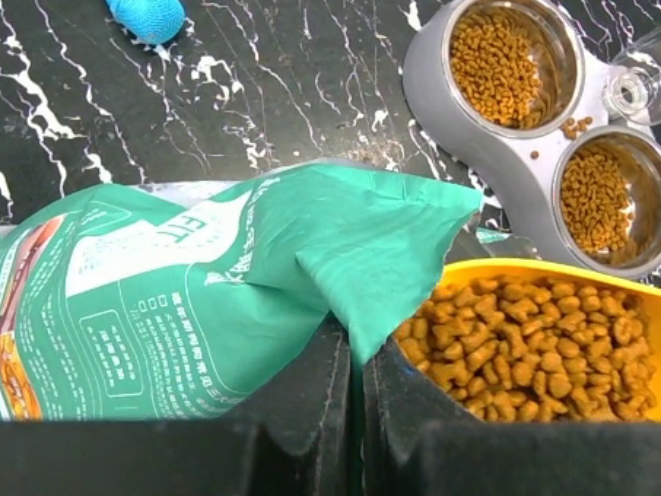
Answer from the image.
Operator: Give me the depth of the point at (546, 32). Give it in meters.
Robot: Around 0.502 meters
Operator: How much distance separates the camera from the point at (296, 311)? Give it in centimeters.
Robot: Around 15.3 centimeters
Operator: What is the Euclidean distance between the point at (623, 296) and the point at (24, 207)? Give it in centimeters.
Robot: Around 42.4 centimeters
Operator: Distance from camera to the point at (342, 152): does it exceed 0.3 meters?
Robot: Yep
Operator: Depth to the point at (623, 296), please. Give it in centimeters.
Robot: Around 18.6 centimeters
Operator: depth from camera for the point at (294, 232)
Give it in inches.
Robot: Around 6.4 inches
